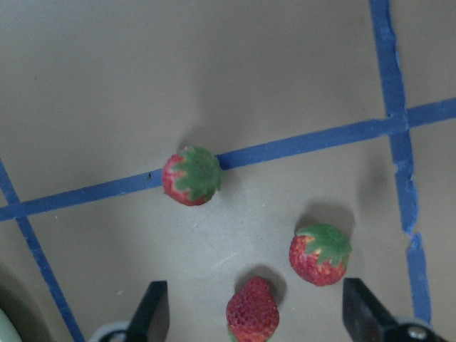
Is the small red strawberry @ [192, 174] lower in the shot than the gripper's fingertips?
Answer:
No.
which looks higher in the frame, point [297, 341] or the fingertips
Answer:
The fingertips are higher in the frame.
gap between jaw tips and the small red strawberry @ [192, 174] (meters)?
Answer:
About 0.064 m straight-line.
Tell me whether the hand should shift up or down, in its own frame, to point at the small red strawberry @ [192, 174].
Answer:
Move up.
